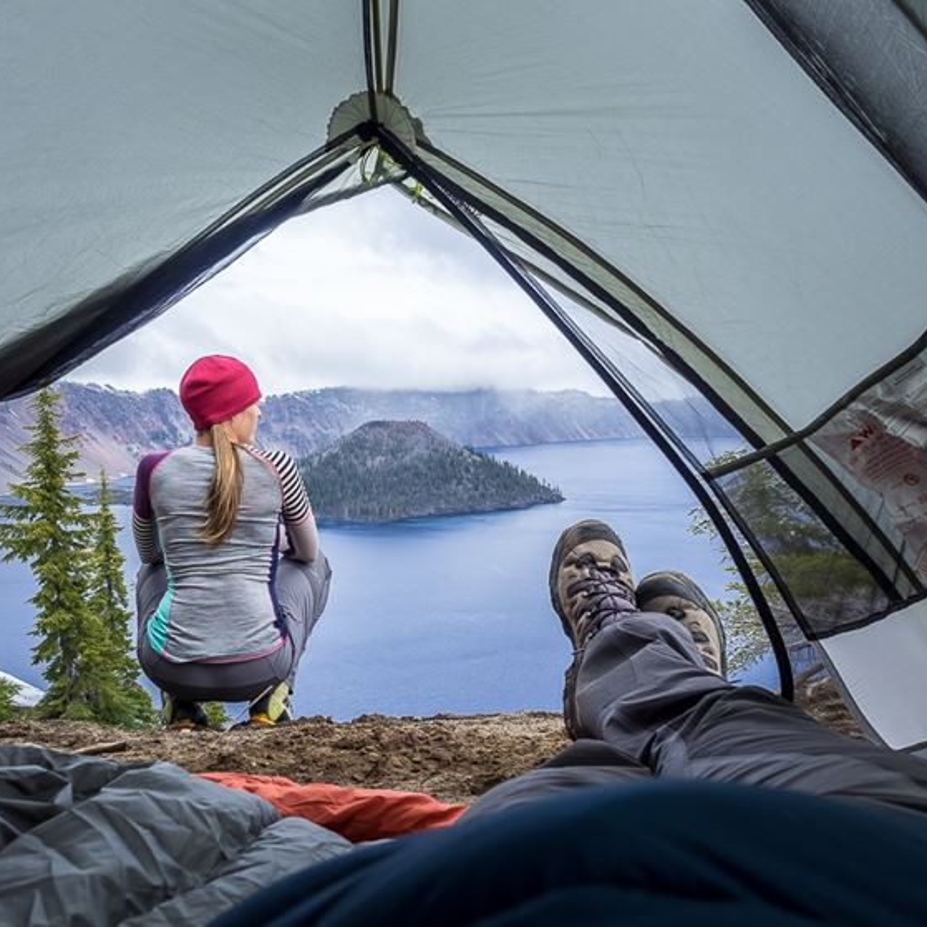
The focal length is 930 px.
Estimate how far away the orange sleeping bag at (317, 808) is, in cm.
127.9
